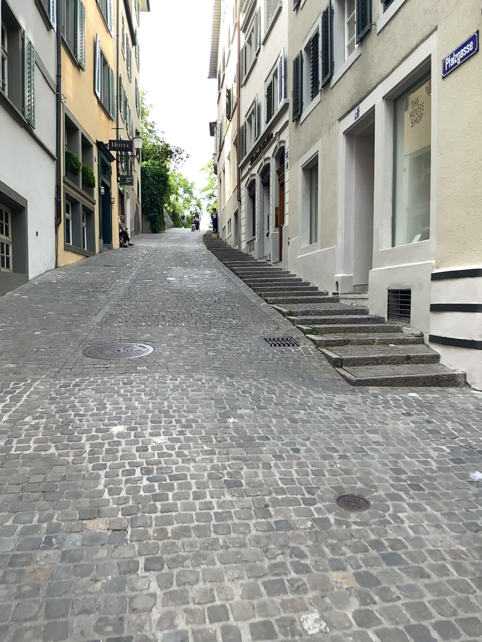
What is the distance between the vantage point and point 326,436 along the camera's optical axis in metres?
3.70

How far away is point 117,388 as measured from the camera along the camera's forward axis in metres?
4.36

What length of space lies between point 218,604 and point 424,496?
1.44m

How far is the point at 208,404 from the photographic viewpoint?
13.7 feet

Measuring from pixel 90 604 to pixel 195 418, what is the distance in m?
1.93

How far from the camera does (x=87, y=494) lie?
9.06ft

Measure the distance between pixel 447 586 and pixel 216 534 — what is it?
999mm

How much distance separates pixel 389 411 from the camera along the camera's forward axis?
435 centimetres

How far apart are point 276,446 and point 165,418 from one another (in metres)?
0.85

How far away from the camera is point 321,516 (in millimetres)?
2658

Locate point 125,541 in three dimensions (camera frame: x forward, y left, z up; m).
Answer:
(2.37, 0.51, -1.01)

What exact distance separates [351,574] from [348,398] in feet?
8.06

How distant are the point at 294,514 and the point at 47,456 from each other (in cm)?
151

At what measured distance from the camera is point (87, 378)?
14.9ft

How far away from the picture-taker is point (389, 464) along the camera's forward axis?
3328 mm

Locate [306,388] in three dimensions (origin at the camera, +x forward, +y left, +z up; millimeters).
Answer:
(4762, -592, -668)

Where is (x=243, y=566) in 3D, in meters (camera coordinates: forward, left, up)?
(2.23, -0.01, -1.06)

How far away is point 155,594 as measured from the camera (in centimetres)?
204
